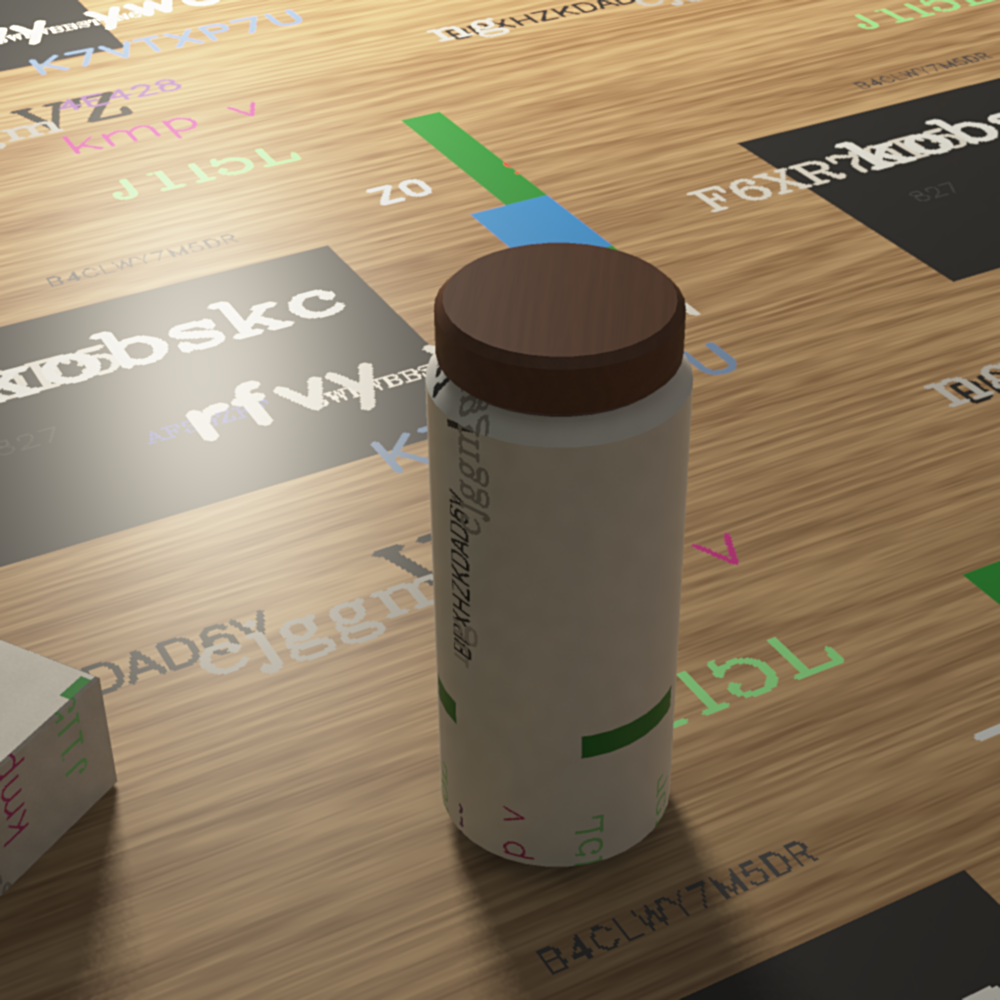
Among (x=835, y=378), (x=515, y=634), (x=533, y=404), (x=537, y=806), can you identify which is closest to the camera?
(x=533, y=404)

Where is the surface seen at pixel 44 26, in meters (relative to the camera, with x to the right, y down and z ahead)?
(-0.235, -0.244, 0.971)

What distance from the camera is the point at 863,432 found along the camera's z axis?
25.58 inches

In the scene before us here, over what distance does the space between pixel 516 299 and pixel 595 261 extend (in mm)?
25

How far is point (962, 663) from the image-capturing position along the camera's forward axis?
54.8cm

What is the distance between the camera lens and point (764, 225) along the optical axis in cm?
77.9

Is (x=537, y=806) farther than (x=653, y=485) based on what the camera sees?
Yes

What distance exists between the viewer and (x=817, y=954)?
459 mm

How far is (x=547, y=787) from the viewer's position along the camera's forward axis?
1.509 ft

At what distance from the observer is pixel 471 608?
0.438 m

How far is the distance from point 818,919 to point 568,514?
13.2 cm

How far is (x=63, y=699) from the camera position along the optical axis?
48.1 centimetres

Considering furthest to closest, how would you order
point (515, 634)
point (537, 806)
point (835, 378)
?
point (835, 378)
point (537, 806)
point (515, 634)

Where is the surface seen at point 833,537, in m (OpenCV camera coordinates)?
(0.106, 0.012, 0.600)

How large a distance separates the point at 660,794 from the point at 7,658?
0.571ft

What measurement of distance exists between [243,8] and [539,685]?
0.641 meters

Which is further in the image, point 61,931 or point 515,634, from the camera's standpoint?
point 61,931

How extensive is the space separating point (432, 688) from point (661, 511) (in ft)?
0.455

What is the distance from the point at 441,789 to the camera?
497mm

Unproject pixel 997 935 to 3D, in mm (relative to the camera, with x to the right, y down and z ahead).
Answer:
(122, 107, 463)

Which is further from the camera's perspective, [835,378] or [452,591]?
[835,378]

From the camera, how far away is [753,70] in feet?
2.999

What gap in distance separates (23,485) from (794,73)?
18.07 inches
